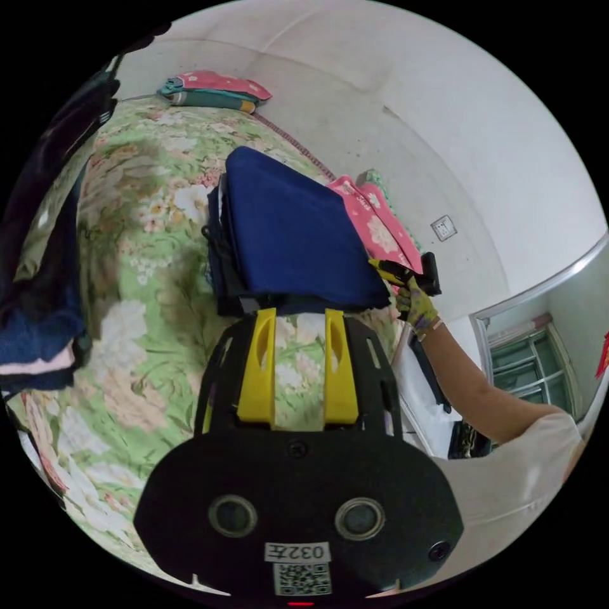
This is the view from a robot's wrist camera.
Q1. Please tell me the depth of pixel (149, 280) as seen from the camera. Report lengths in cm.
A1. 18.7cm

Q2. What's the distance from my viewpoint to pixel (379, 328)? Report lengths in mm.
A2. 475mm

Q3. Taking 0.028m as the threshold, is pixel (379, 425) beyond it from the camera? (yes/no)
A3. yes

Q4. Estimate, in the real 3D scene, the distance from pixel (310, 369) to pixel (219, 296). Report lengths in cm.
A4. 18.8cm

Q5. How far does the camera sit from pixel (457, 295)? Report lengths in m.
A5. 0.692m

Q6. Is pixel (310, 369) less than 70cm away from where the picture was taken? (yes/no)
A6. yes

